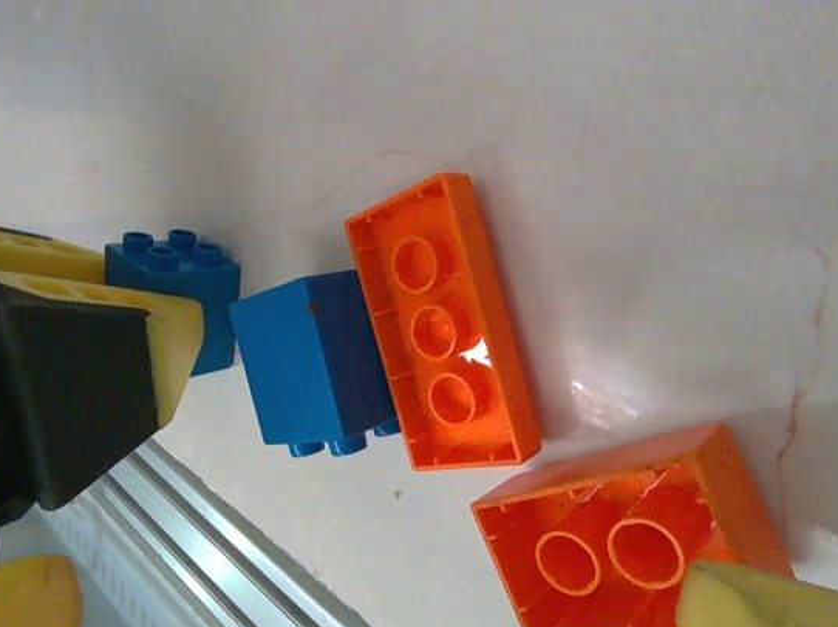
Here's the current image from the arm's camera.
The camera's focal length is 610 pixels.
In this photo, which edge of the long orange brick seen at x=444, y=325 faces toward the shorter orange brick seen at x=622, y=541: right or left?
Right

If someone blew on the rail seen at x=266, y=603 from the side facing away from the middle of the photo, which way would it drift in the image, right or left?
Right

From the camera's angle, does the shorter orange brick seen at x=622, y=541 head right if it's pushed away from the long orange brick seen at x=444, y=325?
Yes

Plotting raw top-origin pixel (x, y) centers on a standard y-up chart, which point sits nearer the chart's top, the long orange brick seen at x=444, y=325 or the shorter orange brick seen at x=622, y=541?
The shorter orange brick

